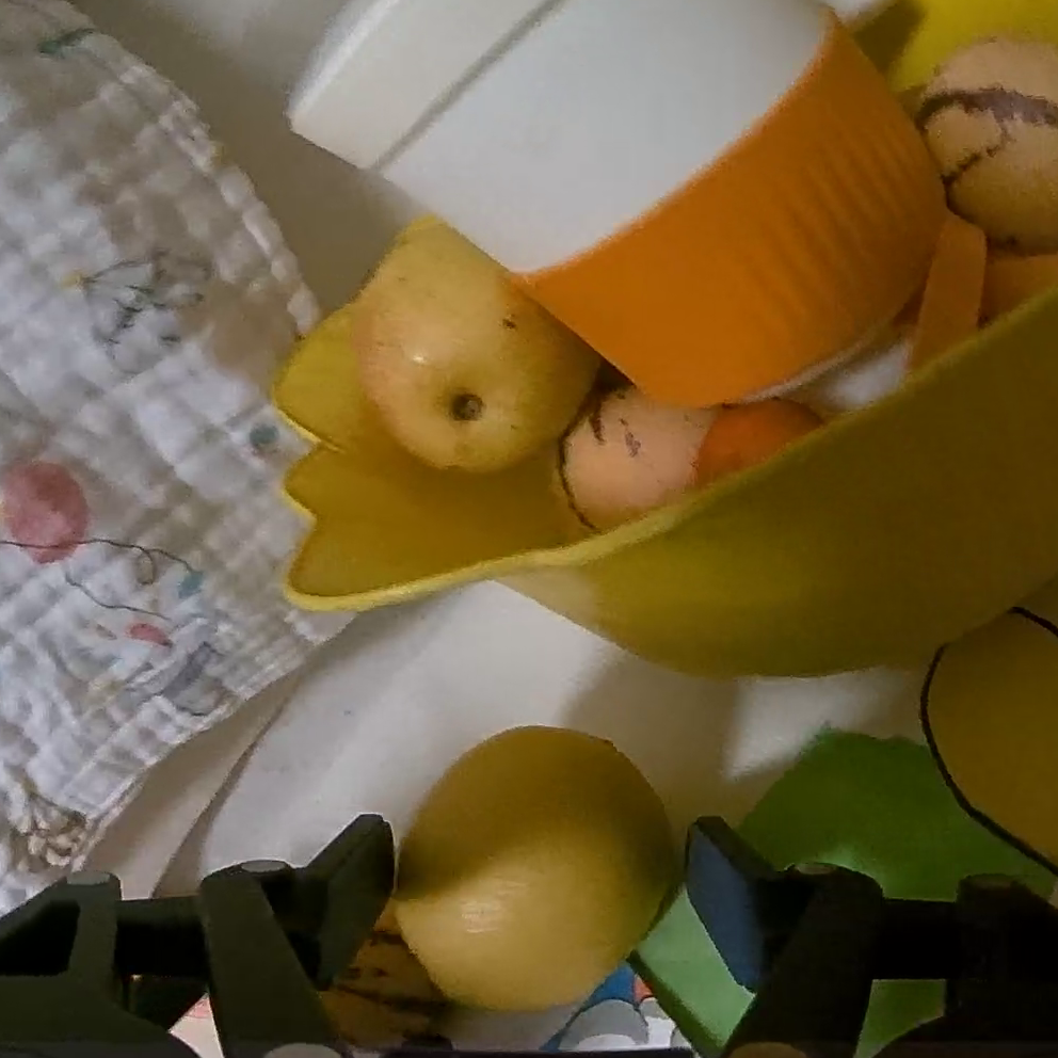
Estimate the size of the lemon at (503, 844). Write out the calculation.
Real size ≈ 5.2 cm
Opposite edges: (439, 780), (620, 961)
Size in the image = √((620 − 439)² + (961 − 780)²) = 256 px
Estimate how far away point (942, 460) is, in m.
0.078
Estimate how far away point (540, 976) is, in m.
0.147
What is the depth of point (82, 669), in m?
0.199
